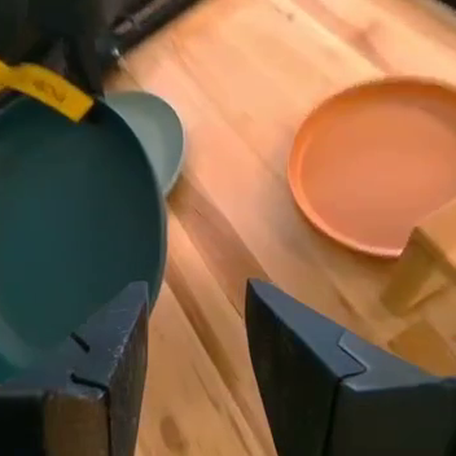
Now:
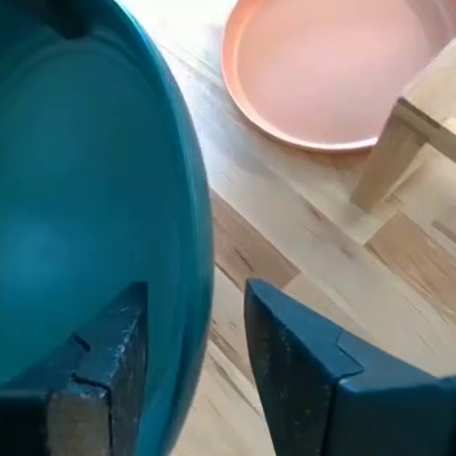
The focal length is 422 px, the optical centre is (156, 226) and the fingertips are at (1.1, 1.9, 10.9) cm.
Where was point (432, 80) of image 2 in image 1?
[443, 219]
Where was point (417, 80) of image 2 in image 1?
[432, 216]
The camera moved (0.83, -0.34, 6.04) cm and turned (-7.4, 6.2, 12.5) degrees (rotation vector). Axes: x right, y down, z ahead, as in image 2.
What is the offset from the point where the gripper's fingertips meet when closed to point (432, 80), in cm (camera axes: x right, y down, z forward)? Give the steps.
Same point in image 1: (443, 219)
Lens distortion: small
Corrected for the turn = (443, 219) rotated by (7.4, -6.2, -12.5) degrees = (372, 112)
Shift in x = 372 - 432 = -60 px
Pixels from centre = 372 - 156 = 216 px
Depth = (focal length · move right - pixels from centre · move ahead) / shift = (422 · 0.83 - 216 · 6.04) / (-60) = (350.26 - 1304.64) / (-60) = -954.38 / (-60) = 15.9 cm
Right of the camera = (x - centre x) · depth / focal length = (432 - 156) · 15.9 / 422 = 10.4 cm
Down from the camera = (y - centre y) · depth / focal length = (80 - 226) · 15.9 / 422 = -5.5 cm
From the fingertips = (right, down, depth) - fingertips = (10.4, -5.5, 15.9) - (1.1, 1.9, 10.9) = (9.3, -7.4, 5.0) cm
Is that point where the fingertips would close? no
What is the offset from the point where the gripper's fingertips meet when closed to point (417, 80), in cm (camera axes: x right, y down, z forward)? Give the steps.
Same point in image 1: (432, 216)
Lens distortion: small
Corrected for the turn = (432, 216) rotated by (7.4, -6.2, -12.5) degrees = (362, 111)
Shift in x = 362 - 417 = -55 px
Pixels from centre = 362 - 156 = 206 px
Depth = (focal length · move right - pixels from centre · move ahead) / shift = (422 · 0.83 - 206 · 6.04) / (-55) = (350.26 - 1244.24) / (-55) = -893.98 / (-55) = 16.3 cm
Right of the camera = (x - centre x) · depth / focal length = (417 - 156) · 16.3 / 422 = 10.1 cm
Down from the camera = (y - centre y) · depth / focal length = (80 - 226) · 16.3 / 422 = -5.6 cm
From the fingertips = (right, down, depth) - fingertips = (10.1, -5.6, 16.3) - (1.1, 1.9, 10.9) = (9.0, -7.5, 5.4) cm
Is that point where the fingertips would close? no
